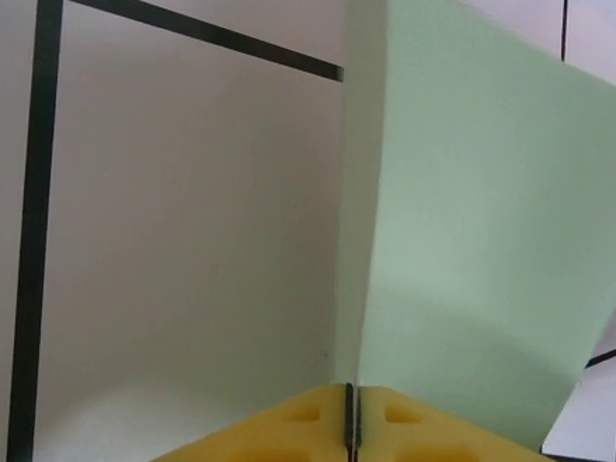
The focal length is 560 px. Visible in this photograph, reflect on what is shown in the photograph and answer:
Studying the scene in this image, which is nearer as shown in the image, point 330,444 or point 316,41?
point 330,444

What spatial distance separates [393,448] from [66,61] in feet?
0.265

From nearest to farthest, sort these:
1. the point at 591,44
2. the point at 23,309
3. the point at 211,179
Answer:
1. the point at 23,309
2. the point at 211,179
3. the point at 591,44

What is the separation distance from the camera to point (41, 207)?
0.095 meters

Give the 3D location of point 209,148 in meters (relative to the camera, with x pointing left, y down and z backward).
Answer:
(0.020, -0.017, -0.116)

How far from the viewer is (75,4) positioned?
96 millimetres

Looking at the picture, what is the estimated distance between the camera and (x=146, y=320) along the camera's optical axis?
0.109m

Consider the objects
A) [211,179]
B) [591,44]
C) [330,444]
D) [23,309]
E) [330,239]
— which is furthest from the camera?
[591,44]

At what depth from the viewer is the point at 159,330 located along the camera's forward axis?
11.1 cm

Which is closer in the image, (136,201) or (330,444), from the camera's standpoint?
(330,444)

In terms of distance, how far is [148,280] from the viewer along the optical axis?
10.9cm

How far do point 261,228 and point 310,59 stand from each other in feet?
0.139

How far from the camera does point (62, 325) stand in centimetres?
9.9

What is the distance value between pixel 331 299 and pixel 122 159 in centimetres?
6.3

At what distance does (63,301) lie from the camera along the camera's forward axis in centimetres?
9.9

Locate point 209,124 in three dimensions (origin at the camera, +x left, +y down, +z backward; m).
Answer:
(0.020, -0.022, -0.115)

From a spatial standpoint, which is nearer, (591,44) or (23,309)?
(23,309)

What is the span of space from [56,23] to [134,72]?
0.015 metres

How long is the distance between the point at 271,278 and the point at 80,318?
1.67 inches

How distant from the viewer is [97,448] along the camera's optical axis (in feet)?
0.342

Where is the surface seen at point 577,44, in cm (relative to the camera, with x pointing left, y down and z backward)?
(-12.0, -8.3, -23.5)

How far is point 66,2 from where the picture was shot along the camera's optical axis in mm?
95

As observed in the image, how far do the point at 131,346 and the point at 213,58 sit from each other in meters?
0.059
